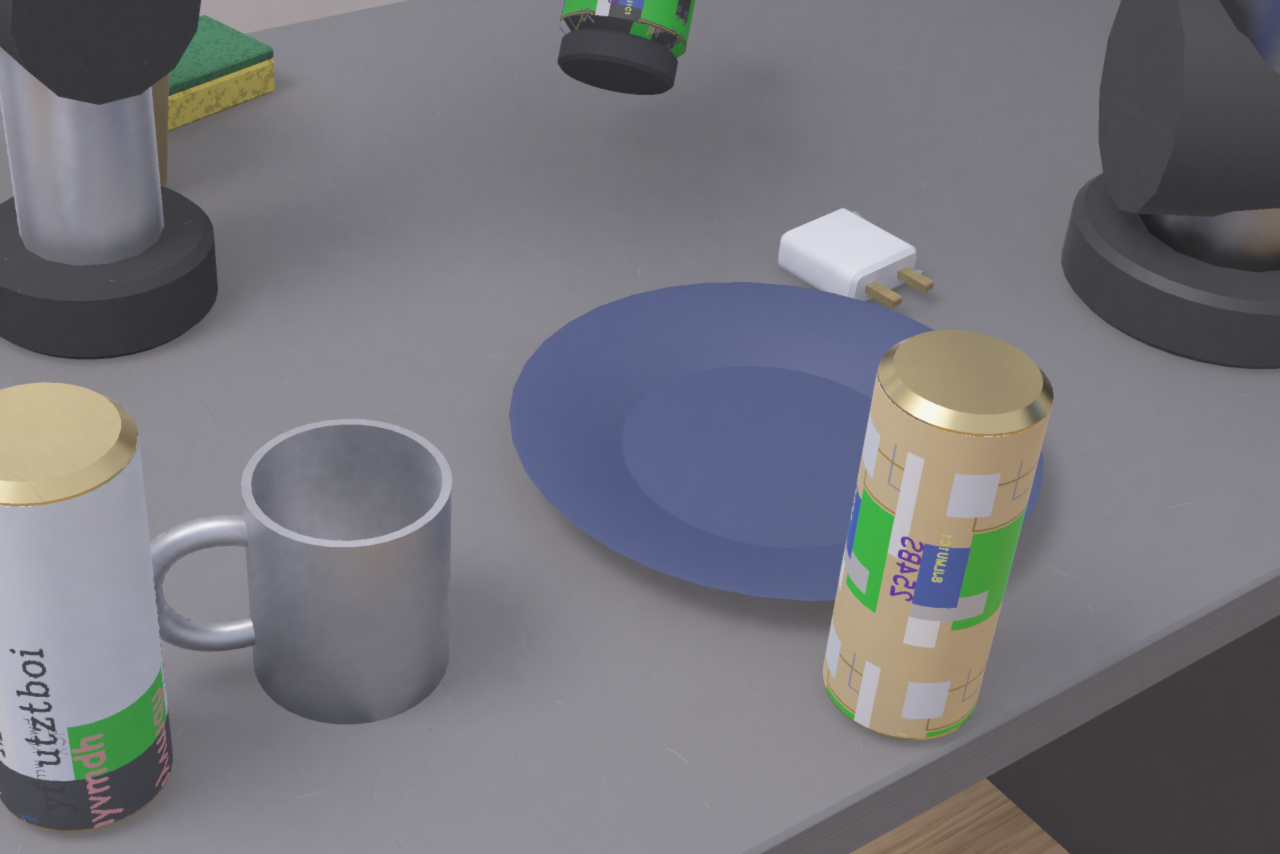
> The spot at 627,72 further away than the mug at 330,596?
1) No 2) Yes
2)
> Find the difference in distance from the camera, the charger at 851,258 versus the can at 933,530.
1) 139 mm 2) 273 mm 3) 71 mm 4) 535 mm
2)
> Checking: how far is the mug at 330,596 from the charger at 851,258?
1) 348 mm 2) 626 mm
1)
